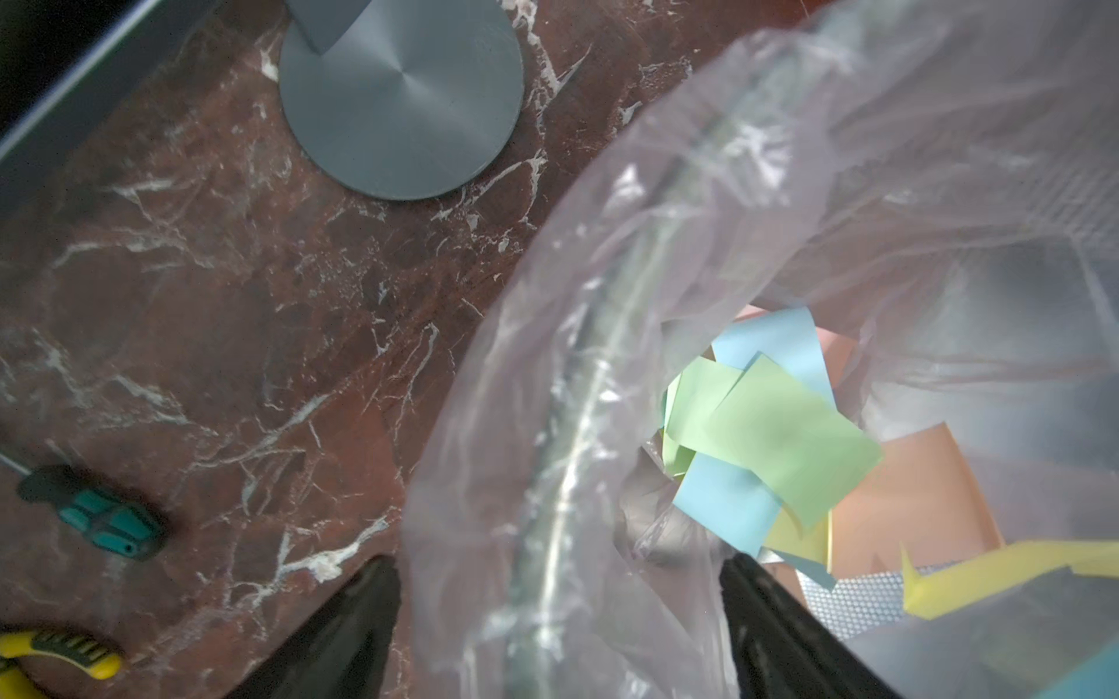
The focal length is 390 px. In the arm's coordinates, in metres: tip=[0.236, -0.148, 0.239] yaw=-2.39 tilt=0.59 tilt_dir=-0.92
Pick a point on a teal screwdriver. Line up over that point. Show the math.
Teal screwdriver: pixel (114, 522)
Spot straight below the gripper: (539, 447)
Gap right in the picture ≈ -0.299 m
Gap up in the picture ≈ -0.043 m
Picture right, in the arm's axes = (cos(yaw), sin(yaw)) = (cos(-2.39), sin(-2.39)) = (-0.731, -0.683)
Picture up, in the arm's axes = (-sin(yaw), cos(yaw)) = (0.683, -0.731)
Move = gap right × picture right + gap up × picture up = -0.299 × (-0.731, -0.683) + (-0.043) × (0.683, -0.731) = (0.189, 0.236) m
New position = tip + move = (0.236, -0.148) + (0.189, 0.236) = (0.425, 0.088) m
Length of the move = √(0.189² + 0.236²) = 0.302 m
Lined up already (within 0.02 m)? 0.302 ≥ 0.02, so no
